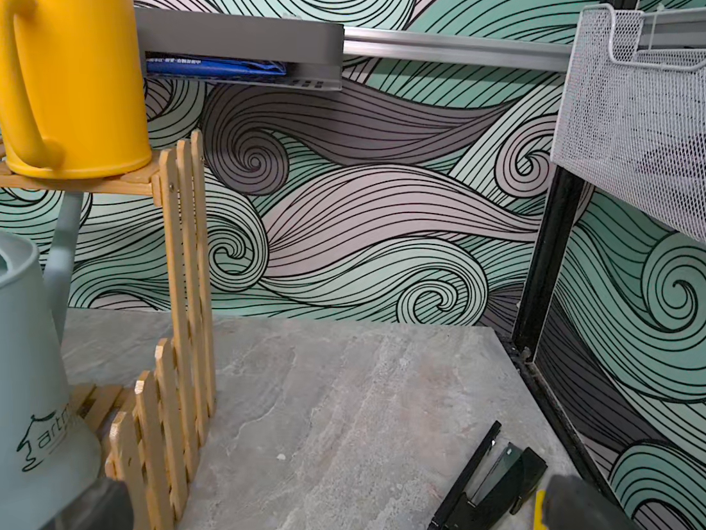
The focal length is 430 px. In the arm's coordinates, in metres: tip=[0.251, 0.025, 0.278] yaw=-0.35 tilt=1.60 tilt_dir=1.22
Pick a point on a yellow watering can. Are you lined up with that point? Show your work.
Yellow watering can: at (54, 7)
Going straight down, the gripper lands: below the image
Offset right in the image: about -0.167 m
Offset up in the image: about 0.216 m
Image right, in the arm's axes = (cos(yaw), sin(yaw)) = (cos(-0.35), sin(-0.35)) = (0.939, -0.343)
Image up, in the arm's axes = (-sin(yaw), cos(yaw)) = (0.343, 0.939)
Move = offset right * image right + offset up * image up = -0.167 * (0.939, -0.343) + 0.216 * (0.343, 0.939) = (-0.083, 0.260) m
New position = tip + move = (0.251, 0.025) + (-0.083, 0.260) = (0.168, 0.285) m
Distance to move = sqrt((-0.083)^2 + 0.260^2) = 0.273 m
Lined up (within 0.02 m)? 0.273 >= 0.02, so no
